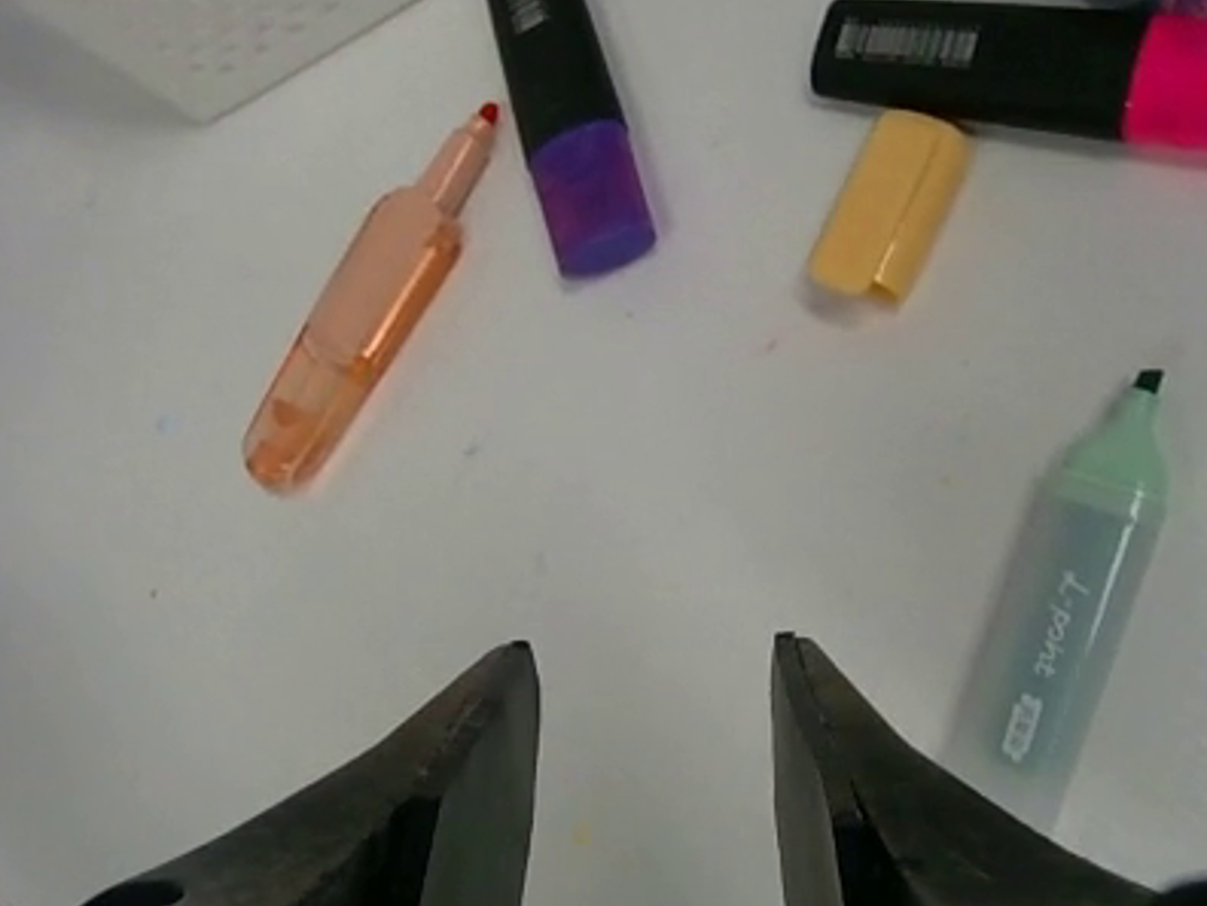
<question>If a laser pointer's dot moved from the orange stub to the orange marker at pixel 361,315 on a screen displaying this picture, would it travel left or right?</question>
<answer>Left</answer>
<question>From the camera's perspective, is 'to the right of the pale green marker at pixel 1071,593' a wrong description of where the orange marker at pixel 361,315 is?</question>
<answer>Yes</answer>
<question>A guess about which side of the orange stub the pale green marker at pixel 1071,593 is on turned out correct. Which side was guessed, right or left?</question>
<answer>Right</answer>
